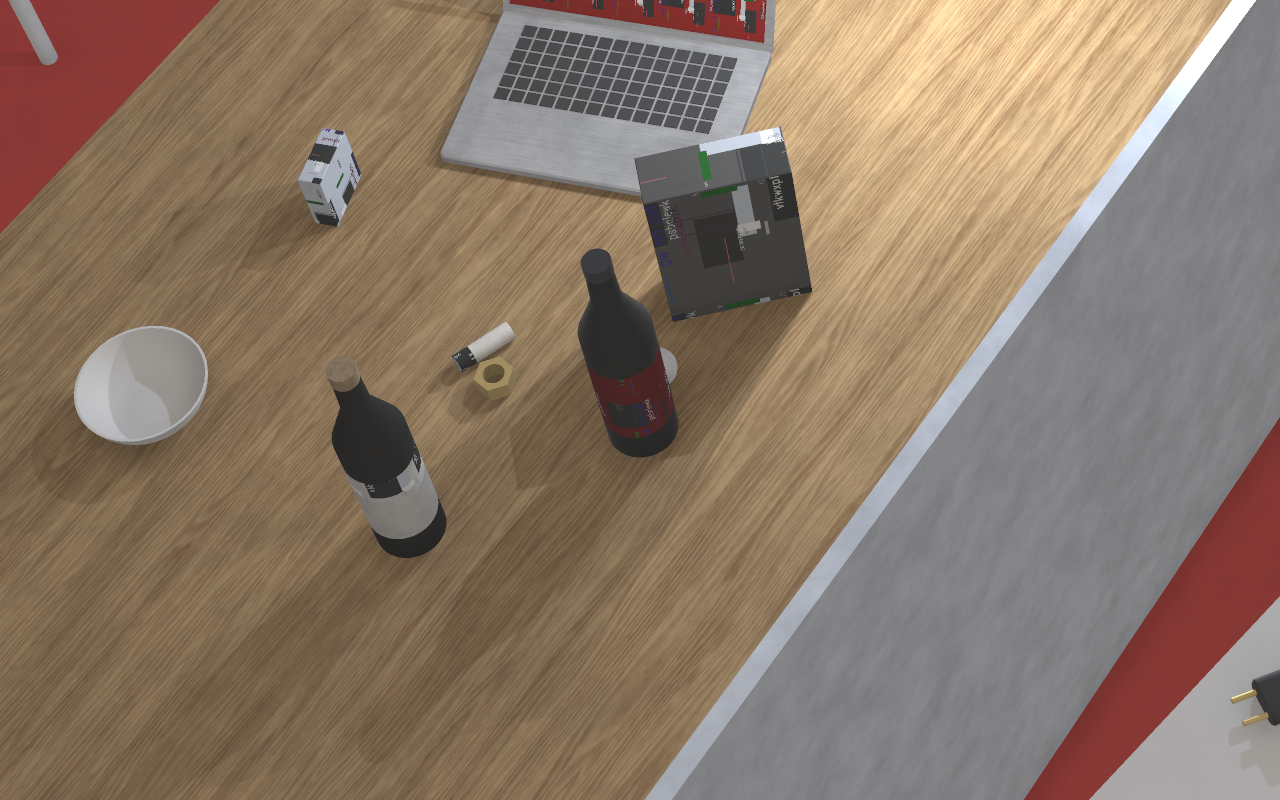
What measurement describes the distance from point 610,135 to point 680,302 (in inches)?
10.54

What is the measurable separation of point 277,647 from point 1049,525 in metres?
0.822

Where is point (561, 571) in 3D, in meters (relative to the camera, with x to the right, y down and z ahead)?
(-0.081, 0.176, 2.749)

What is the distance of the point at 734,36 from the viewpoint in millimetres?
3072

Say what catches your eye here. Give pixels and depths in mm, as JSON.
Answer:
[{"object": "battery", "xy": [483, 347], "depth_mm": 2893}, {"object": "box", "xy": [724, 223], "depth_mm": 2766}]

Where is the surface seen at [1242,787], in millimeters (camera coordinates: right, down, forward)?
(419, 270, 1865)

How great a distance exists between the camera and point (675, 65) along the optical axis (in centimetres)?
307.5

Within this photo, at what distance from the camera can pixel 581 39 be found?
311.9cm

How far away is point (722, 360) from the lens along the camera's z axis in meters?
2.860

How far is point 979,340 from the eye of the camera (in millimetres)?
2824

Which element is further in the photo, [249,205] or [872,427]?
[249,205]

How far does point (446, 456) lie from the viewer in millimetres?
2847

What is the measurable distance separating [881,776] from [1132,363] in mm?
514

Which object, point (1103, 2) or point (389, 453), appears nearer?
point (389, 453)

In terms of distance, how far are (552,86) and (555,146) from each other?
0.088 m

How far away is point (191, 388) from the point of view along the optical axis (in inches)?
115.57

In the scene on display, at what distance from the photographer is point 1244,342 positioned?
125.24 inches
